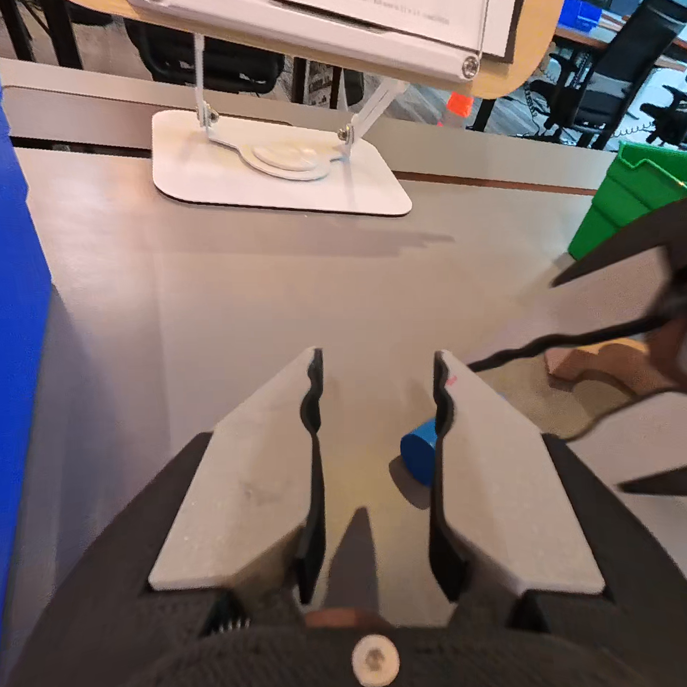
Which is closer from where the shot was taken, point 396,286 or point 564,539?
point 564,539

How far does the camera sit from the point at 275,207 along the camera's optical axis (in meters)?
0.350

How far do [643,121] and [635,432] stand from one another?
4.994m

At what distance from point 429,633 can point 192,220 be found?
1.063ft

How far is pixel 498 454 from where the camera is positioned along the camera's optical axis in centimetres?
8.2

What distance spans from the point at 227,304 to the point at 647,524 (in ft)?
0.928

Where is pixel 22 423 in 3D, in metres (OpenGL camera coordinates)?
(-0.131, -0.035, -0.172)

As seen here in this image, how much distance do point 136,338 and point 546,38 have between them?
355mm

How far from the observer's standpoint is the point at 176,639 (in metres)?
0.053

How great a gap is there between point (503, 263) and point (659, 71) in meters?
5.252

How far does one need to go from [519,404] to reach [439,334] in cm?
7.4

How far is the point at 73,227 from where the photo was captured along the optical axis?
0.945ft

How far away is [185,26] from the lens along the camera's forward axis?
255 mm

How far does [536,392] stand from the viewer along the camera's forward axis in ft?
0.835

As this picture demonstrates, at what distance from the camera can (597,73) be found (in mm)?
2382

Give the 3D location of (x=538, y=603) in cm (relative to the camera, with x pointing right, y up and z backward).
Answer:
(3.0, -4.0, -5.3)

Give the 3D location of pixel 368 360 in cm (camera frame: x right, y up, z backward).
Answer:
(1.7, -1.3, -25.0)

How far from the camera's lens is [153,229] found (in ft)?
0.991

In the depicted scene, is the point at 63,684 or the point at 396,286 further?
the point at 396,286

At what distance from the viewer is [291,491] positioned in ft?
0.250
